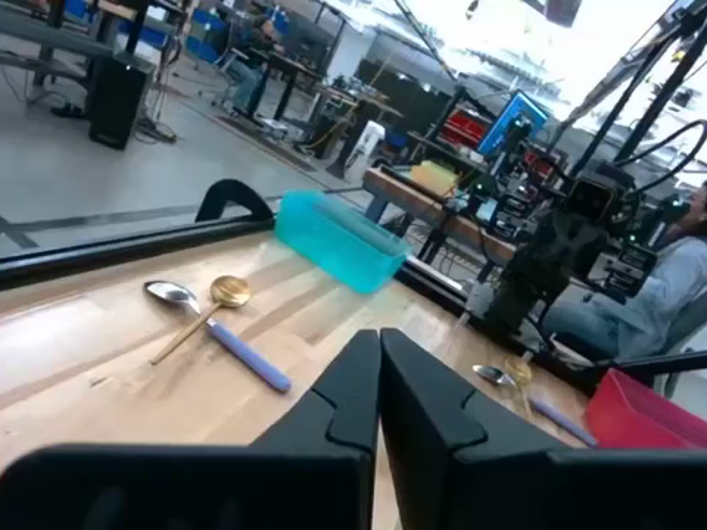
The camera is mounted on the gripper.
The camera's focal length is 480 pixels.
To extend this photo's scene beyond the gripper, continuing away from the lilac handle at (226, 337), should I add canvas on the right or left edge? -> right
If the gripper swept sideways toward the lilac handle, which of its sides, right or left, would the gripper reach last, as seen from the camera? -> left
